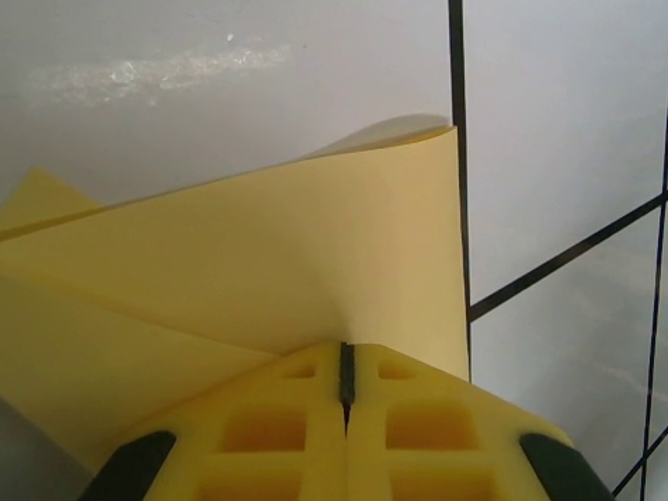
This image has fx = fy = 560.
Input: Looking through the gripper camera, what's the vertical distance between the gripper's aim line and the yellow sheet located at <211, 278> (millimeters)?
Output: Up 24mm.
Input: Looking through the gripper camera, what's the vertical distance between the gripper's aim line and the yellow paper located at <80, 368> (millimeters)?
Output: Up 20mm.
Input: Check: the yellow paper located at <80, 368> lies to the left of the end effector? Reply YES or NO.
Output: YES.
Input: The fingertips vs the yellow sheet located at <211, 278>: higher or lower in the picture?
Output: Lower.
